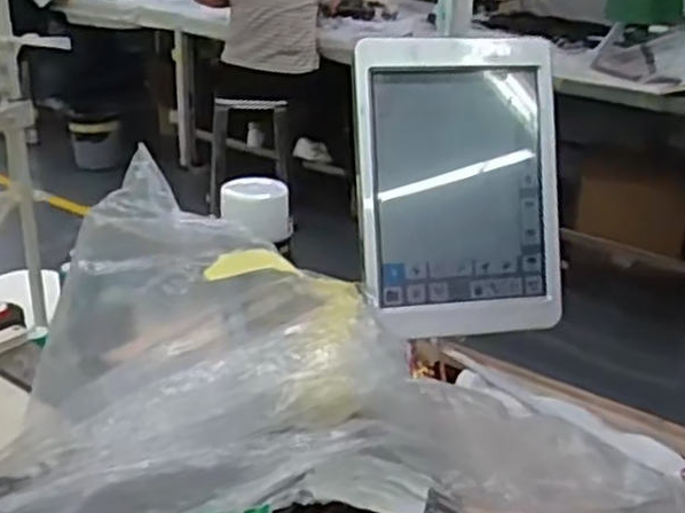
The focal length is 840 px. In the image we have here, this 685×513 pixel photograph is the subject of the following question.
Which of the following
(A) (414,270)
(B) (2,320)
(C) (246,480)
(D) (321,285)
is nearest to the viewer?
(C) (246,480)

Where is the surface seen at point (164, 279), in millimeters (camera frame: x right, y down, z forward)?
(-106, 14, 505)

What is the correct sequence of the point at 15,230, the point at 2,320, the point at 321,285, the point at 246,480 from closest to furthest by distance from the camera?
the point at 246,480 → the point at 321,285 → the point at 2,320 → the point at 15,230

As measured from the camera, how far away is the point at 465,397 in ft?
1.426

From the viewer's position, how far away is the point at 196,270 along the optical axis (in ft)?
1.586

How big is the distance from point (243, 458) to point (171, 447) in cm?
4.5

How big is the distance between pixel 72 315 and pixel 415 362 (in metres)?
0.386

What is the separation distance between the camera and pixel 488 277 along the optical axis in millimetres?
616

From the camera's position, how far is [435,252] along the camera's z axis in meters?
0.604

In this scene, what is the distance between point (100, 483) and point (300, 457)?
0.099m

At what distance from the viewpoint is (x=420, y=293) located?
1.983 feet

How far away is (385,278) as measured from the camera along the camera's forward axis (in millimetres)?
599

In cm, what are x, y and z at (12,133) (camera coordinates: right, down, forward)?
(-40.4, -15.1, 104.3)

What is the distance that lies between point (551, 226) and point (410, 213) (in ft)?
0.346

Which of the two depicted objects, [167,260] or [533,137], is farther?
[533,137]

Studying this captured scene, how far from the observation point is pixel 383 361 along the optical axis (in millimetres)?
420

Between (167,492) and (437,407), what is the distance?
0.448 feet

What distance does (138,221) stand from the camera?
0.523m

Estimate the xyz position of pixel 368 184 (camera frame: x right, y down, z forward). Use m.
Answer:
(0.018, -0.050, 0.587)

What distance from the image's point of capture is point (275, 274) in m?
0.456

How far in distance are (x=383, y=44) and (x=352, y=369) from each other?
263 millimetres

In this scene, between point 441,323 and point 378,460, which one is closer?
point 378,460

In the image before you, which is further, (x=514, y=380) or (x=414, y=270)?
(x=514, y=380)
